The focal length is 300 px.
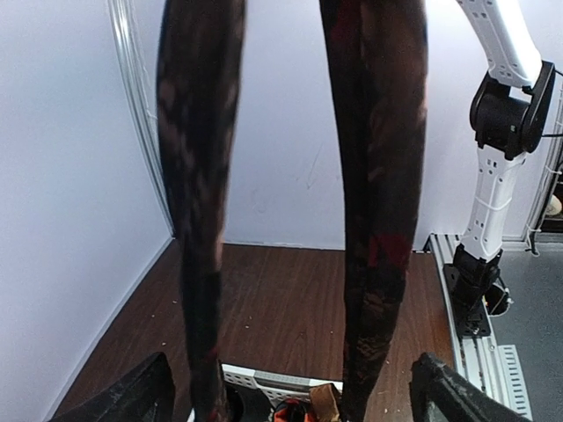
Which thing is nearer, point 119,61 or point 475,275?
point 475,275

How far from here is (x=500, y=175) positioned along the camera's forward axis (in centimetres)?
34.1

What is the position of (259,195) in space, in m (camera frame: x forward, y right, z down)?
(0.769, -0.079, -0.063)

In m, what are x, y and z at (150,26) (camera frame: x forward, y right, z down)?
(0.563, -0.337, -0.471)

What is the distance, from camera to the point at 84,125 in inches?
20.80

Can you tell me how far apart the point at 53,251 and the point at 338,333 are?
0.58 meters

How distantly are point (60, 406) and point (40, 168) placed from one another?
1.533ft

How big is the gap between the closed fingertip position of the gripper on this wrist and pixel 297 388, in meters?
0.32

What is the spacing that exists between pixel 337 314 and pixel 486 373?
0.31 m

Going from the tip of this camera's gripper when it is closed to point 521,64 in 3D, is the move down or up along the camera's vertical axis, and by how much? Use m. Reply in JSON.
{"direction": "up", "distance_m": 0.236}

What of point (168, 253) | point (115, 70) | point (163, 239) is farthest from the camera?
point (163, 239)

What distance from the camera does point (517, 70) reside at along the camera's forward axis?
0.25 m

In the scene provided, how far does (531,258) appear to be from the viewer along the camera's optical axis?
0.58 m

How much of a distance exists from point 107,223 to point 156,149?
0.26 m

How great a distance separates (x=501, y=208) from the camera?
1.236 feet

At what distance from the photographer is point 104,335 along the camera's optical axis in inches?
21.00

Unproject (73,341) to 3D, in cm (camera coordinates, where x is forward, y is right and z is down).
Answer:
(47.6, -45.6, 25.7)

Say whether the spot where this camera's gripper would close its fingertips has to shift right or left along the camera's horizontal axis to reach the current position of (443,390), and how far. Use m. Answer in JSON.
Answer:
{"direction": "right", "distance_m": 0.043}

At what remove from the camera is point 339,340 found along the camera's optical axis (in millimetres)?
497

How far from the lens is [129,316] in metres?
0.58

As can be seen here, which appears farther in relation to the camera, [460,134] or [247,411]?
[460,134]

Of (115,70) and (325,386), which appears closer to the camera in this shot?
(325,386)

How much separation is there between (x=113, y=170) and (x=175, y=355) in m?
0.45

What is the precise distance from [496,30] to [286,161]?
0.53 m

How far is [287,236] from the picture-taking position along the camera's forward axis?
0.82 meters

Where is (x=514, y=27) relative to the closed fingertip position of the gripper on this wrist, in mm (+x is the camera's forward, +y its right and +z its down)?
(117, 244, -262)

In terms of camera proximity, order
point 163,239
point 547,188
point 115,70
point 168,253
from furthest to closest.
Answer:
point 163,239
point 168,253
point 115,70
point 547,188
